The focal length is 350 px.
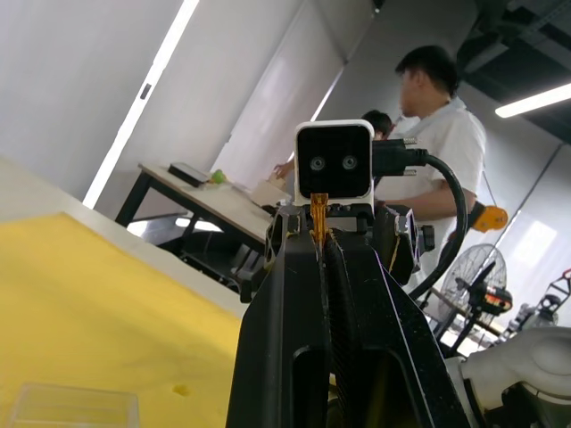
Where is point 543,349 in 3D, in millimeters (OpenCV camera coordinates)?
(205, 111, 277)

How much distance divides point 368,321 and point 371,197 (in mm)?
143

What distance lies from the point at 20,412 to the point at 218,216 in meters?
1.209

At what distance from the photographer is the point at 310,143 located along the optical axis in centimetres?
19.7

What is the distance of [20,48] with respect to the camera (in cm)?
89.6

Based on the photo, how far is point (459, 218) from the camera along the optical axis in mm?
204

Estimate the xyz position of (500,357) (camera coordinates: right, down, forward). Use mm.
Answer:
(187, 128, 303)

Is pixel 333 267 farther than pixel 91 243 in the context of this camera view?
No

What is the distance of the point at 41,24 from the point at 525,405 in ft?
4.067

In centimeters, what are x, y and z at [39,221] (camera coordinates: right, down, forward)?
(-37.9, 1.6, 52.9)

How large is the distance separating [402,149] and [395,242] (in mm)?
68

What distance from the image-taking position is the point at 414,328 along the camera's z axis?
6.3 centimetres

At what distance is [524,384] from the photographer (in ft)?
0.909

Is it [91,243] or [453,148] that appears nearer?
[91,243]

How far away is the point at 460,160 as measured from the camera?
1.043 m

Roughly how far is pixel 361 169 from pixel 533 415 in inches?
9.51

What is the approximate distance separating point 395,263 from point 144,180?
1528 millimetres

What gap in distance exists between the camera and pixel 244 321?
2.71 inches

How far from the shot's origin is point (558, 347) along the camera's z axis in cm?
27.0

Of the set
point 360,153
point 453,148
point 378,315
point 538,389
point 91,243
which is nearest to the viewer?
point 378,315

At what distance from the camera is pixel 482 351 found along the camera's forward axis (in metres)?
0.326

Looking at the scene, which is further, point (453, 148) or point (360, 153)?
point (453, 148)

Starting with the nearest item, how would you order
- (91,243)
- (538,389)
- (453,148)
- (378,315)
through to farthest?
(378,315), (538,389), (91,243), (453,148)
